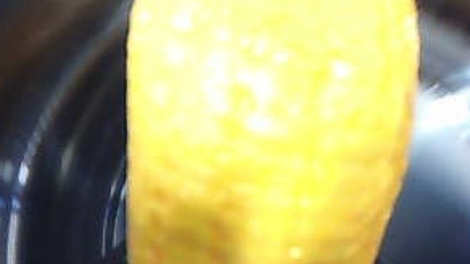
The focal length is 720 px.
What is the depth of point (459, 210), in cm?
23.4
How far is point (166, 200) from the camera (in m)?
0.093
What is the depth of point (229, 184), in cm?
8.8
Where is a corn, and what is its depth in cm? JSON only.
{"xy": [269, 198], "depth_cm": 8.8}
